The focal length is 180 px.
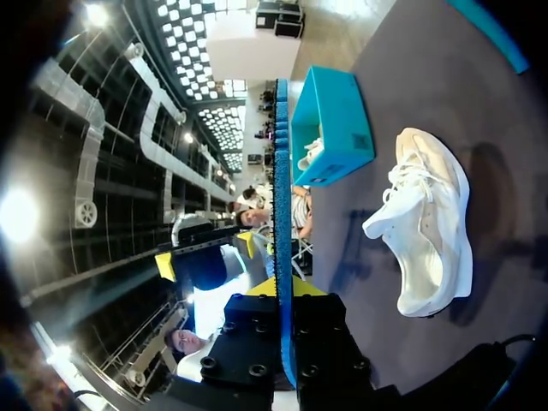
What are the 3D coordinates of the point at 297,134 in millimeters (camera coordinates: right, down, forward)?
(50, -335, 738)

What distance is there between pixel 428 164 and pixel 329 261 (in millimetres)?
602

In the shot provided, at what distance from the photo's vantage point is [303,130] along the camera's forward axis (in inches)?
29.20

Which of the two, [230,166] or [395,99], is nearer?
[395,99]

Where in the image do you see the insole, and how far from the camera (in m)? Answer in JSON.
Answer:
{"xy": [421, 265], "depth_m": 0.194}

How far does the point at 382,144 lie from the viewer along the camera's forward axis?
0.363m

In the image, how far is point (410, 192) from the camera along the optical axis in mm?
173

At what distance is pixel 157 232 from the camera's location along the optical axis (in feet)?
17.761

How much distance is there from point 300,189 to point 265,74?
16.562ft

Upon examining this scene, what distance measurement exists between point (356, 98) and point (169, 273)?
21.94 inches

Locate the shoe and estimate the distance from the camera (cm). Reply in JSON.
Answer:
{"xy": [432, 224], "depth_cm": 15.4}

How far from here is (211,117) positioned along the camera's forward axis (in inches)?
263.93

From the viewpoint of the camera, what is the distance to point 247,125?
21.922 ft

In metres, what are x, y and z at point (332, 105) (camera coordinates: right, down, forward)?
(0.117, -0.264, 0.388)

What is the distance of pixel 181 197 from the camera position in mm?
6723

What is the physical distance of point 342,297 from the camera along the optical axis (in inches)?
22.97

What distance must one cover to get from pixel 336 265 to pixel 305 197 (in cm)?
99.1

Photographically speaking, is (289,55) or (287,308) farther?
(289,55)
